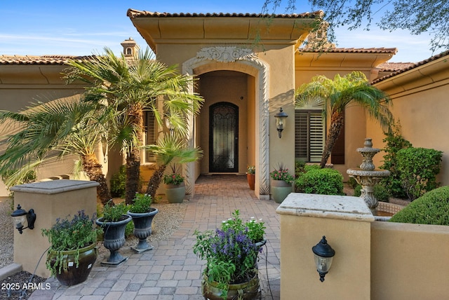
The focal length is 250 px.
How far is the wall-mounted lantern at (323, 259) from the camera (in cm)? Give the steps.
Opposite edges: (324, 235), (321, 282)
Real size ≈ 36.2 cm
Size in the image = √((324 - 321)² + (282 - 235)²) = 47 px
Distance = focal length · real size / size in the image = 250 · 36.2 / 47 = 192.6 cm
